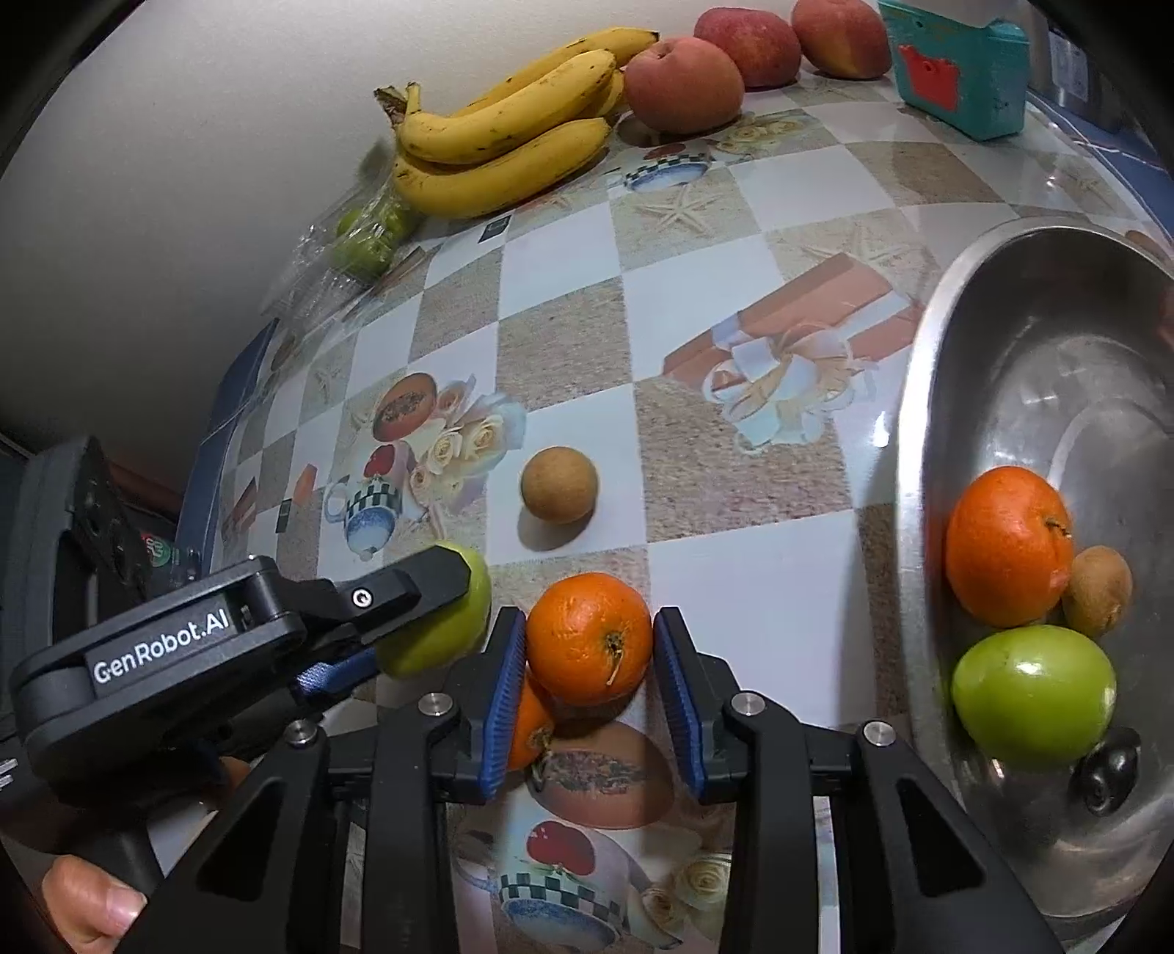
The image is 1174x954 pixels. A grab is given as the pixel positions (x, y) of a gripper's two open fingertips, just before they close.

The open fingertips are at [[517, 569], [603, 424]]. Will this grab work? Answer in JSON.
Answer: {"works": false, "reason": "blocked"}

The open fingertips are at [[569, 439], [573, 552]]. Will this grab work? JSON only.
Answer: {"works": true}

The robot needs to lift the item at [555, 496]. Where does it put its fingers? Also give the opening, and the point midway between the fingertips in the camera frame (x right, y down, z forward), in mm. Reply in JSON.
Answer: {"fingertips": [[534, 551], [607, 434]], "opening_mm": 49, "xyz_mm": [-5, -4, 158]}

